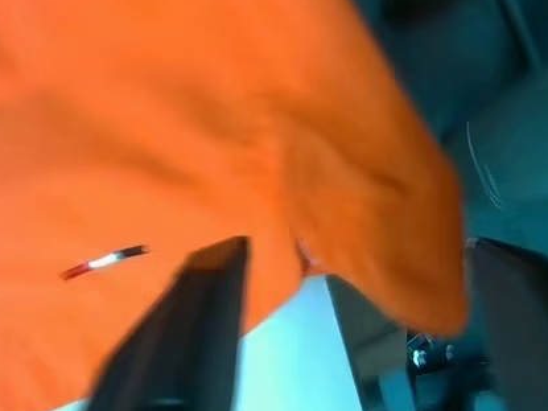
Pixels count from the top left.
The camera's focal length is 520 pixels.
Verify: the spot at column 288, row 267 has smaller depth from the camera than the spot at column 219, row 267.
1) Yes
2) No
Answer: 2
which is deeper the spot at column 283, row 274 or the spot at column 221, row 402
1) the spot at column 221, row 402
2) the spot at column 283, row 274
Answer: 2
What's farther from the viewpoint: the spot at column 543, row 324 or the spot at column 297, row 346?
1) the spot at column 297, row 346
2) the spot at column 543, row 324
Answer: 1
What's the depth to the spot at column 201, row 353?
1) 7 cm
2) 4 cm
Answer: 1
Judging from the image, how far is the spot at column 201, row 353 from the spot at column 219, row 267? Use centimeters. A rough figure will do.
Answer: 2 cm
